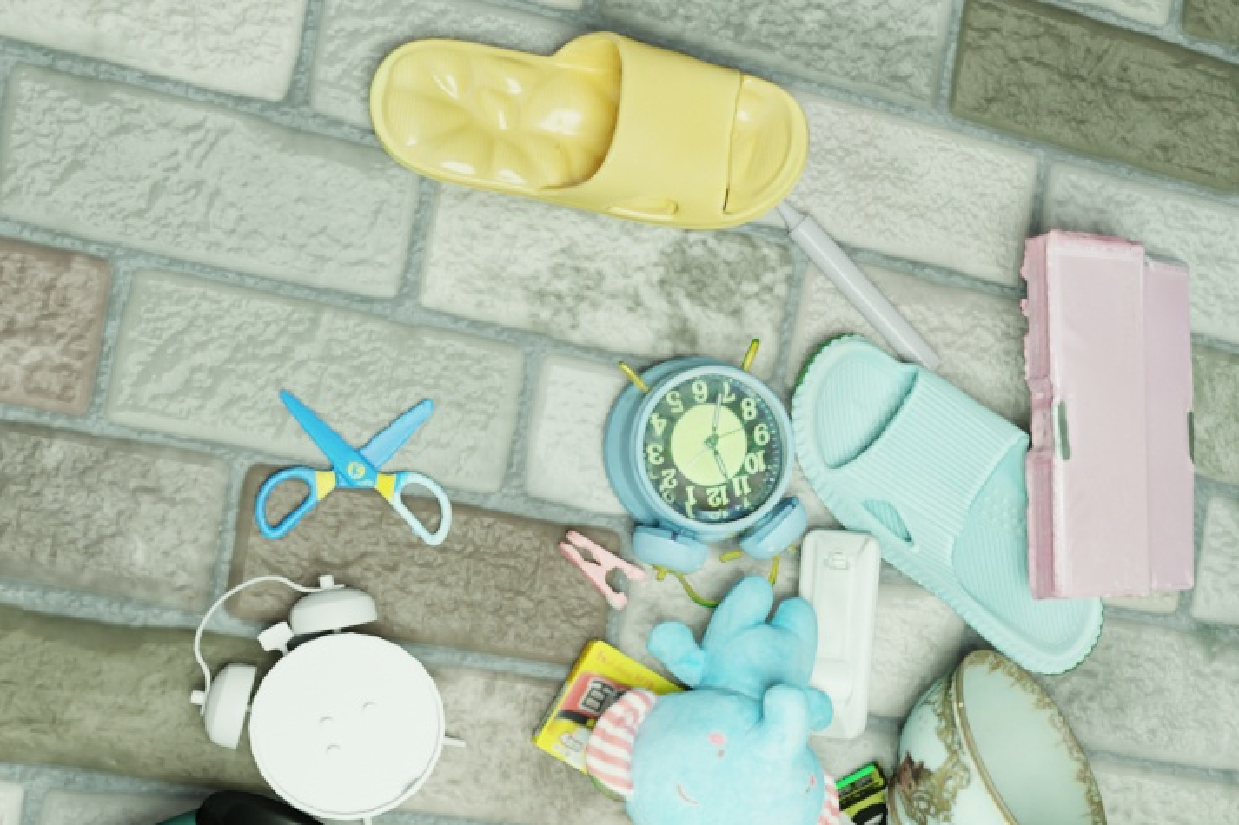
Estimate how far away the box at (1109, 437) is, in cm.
104.6
